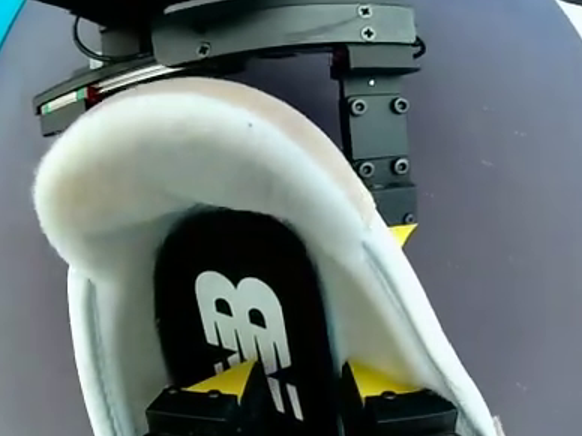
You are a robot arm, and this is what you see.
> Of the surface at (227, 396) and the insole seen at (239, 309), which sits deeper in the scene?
insole seen at (239, 309)
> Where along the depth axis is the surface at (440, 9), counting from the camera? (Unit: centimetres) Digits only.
19.1
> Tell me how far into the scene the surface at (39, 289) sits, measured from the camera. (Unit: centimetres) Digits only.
13.6
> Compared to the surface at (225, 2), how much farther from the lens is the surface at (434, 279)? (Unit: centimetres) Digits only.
7.3
